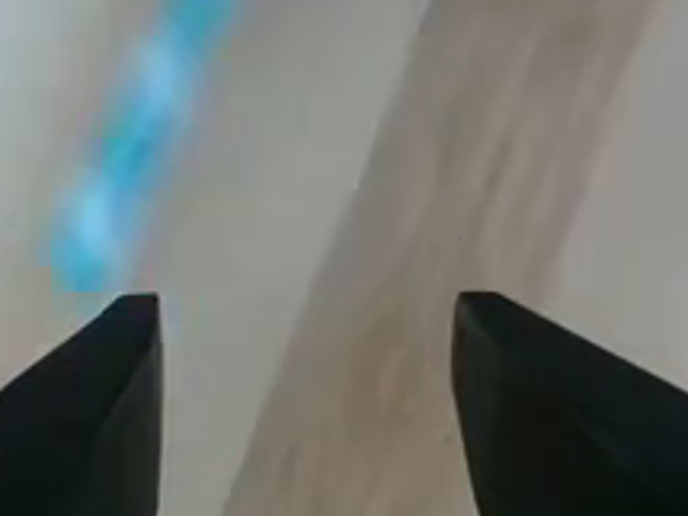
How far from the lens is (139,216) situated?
199mm

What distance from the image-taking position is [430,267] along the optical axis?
21.6 cm

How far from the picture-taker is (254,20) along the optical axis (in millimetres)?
204

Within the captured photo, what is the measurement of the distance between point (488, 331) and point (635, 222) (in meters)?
0.141

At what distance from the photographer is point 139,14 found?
0.197 m

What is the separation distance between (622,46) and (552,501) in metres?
0.161

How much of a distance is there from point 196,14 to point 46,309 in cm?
6.4

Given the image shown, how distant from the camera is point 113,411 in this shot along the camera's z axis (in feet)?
0.250

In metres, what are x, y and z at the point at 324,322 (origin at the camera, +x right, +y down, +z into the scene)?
(-0.005, 0.012, 0.210)

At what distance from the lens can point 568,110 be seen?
8.83 inches

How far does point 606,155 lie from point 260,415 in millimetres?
91

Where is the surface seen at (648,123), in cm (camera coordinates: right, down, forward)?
(6.4, -2.9, 23.0)

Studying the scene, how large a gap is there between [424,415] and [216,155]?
0.067 meters

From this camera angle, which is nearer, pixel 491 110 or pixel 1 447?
pixel 1 447

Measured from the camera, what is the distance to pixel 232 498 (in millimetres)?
206

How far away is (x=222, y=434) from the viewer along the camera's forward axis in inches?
8.06

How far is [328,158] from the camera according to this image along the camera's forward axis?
209 mm

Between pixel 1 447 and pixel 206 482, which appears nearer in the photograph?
pixel 1 447

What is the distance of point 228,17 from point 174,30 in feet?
0.037

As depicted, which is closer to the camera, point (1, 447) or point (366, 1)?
point (1, 447)

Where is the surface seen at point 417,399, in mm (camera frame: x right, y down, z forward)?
(14, 28, 216)
